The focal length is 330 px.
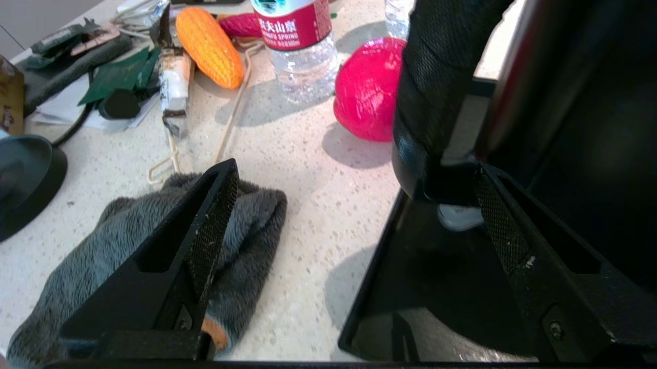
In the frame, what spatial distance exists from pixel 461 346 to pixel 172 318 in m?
0.17

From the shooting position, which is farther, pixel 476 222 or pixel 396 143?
pixel 476 222

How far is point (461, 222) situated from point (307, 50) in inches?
7.41

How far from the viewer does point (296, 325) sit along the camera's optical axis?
211 millimetres

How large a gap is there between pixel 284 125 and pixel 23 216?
9.59 inches

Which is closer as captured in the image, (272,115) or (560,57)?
(560,57)

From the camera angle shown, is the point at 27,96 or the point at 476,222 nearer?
the point at 476,222

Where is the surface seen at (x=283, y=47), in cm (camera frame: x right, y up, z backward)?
(-3.8, 12.0, -28.0)

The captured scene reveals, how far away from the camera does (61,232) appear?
0.28 metres

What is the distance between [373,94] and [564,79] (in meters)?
0.13

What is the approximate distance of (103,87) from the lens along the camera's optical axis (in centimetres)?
38.2

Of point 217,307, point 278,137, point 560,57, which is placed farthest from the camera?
point 278,137

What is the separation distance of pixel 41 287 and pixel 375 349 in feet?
0.85

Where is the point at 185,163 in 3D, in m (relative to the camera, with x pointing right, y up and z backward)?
(-0.133, 0.024, -0.309)

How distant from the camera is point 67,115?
0.38 m

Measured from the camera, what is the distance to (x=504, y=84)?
152 mm

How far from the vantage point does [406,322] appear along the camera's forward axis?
0.638 ft

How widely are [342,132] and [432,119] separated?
0.591 ft

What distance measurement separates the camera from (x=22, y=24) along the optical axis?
1.26 m

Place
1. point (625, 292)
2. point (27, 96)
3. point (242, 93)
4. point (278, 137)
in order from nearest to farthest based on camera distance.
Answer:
point (625, 292)
point (278, 137)
point (242, 93)
point (27, 96)

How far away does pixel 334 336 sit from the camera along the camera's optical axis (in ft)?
0.67

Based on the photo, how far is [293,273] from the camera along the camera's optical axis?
0.23m

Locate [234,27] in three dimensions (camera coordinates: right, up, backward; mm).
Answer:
(-112, 194, -396)
